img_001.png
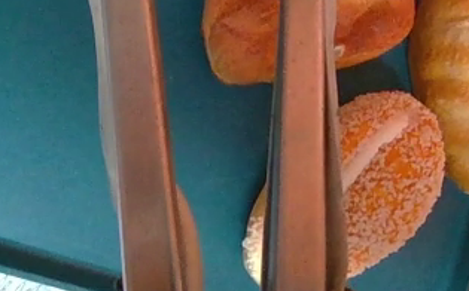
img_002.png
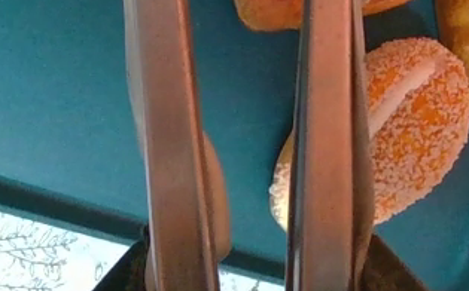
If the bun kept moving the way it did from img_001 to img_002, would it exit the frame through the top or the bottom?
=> the top
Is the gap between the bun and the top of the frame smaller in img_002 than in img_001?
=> yes
